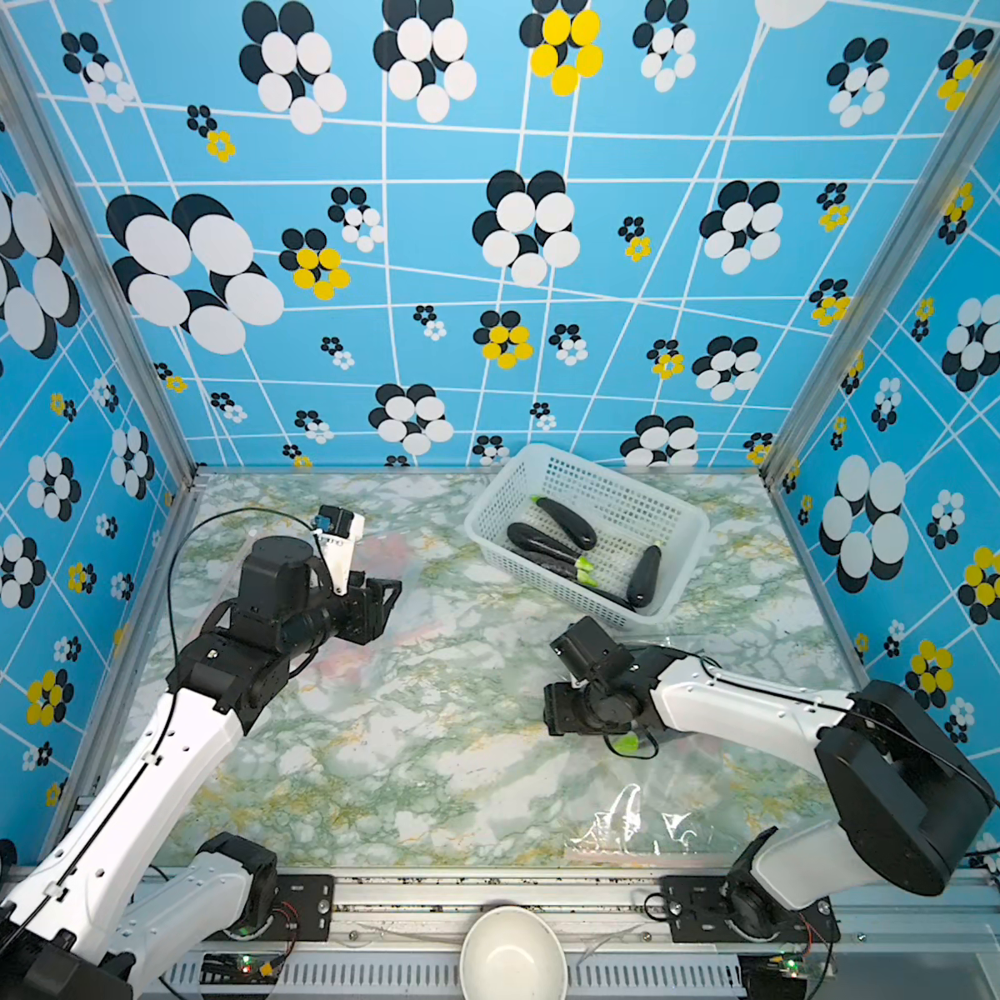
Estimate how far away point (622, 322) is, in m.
1.03
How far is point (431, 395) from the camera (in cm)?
114.4
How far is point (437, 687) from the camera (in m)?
0.94
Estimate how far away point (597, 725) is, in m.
0.78
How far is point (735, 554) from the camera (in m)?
1.10
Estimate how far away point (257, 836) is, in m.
0.82
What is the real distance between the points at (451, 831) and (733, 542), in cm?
70.5
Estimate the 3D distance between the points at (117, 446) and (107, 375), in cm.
11.4
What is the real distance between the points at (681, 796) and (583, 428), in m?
0.67
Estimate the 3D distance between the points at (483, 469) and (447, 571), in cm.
28.6
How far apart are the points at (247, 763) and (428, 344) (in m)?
0.72
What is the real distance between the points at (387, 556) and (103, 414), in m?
0.52
